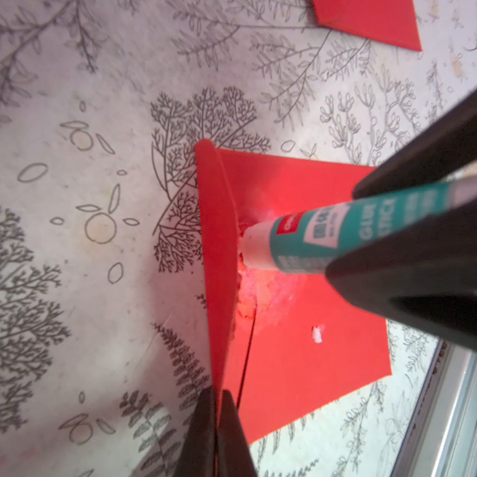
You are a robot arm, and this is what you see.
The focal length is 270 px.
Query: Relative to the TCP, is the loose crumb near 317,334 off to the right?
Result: Yes.
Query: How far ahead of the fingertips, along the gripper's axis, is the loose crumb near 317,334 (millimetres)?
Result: 30
